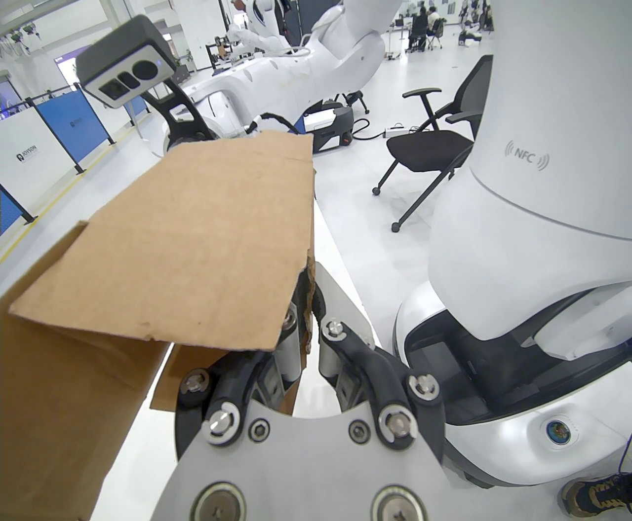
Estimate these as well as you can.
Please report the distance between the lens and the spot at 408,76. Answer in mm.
4004 mm
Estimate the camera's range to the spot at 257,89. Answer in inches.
12.7 in
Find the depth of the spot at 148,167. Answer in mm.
3154 mm
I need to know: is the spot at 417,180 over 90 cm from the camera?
yes
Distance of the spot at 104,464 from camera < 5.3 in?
yes
